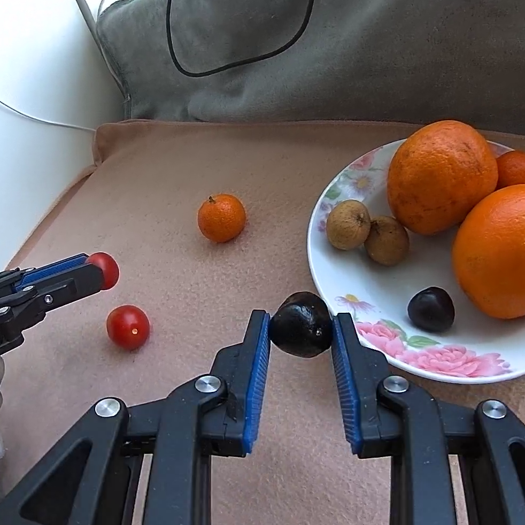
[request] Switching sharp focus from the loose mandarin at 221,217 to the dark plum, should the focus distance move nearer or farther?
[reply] nearer
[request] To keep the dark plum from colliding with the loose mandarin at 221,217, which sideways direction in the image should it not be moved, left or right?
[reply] left
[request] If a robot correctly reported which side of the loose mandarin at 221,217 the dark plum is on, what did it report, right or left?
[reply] right
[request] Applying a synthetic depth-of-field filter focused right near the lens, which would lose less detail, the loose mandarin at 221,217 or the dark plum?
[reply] the dark plum
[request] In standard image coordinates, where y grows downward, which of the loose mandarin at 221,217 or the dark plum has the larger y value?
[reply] the dark plum
